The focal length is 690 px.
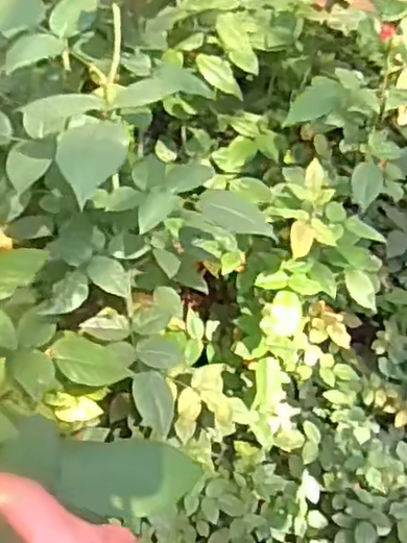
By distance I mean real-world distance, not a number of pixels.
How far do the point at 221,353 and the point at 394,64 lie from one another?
0.622 m

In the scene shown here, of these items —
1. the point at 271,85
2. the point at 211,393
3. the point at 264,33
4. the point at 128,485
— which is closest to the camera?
the point at 128,485

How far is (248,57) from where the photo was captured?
86.0cm

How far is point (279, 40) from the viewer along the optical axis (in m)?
0.938

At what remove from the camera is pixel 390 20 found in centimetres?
120.5

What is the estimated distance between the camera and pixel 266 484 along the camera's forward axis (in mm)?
950

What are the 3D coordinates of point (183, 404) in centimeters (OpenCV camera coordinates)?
(-2.5, 16.5, 83.4)

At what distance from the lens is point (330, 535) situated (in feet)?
3.361

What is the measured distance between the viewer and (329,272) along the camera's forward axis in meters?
0.902

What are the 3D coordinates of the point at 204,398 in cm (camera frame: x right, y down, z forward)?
(0.1, 15.9, 84.2)

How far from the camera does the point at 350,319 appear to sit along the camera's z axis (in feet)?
4.133

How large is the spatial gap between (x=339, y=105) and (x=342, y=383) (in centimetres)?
39.4

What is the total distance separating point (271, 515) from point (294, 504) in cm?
3.8

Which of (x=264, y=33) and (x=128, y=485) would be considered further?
(x=264, y=33)

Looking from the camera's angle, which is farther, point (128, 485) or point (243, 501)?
point (243, 501)

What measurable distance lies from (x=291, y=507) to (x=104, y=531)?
30.31 inches

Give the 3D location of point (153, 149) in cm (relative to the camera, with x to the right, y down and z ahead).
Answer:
(-6.9, -16.9, 99.6)

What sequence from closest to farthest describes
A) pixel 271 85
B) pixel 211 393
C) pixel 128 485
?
pixel 128 485 → pixel 211 393 → pixel 271 85

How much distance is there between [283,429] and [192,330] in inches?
8.04

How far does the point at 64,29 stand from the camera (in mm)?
611

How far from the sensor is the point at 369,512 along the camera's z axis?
1.001 meters

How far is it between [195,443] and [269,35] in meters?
0.588
